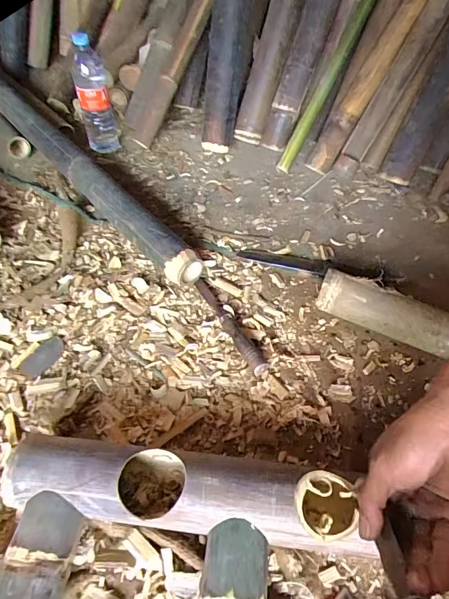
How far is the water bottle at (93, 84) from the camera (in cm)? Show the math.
Edge pixels: (80, 30), (109, 153)
True span: about 28.3 cm
Span in the image = sqrt((109 - 80)^2 + (153 - 30)^2) = 126 px
Focal length: about 370 px
Depth = focal length * true span / span in the image = 370 * 28.3 / 126 = 83.1 cm
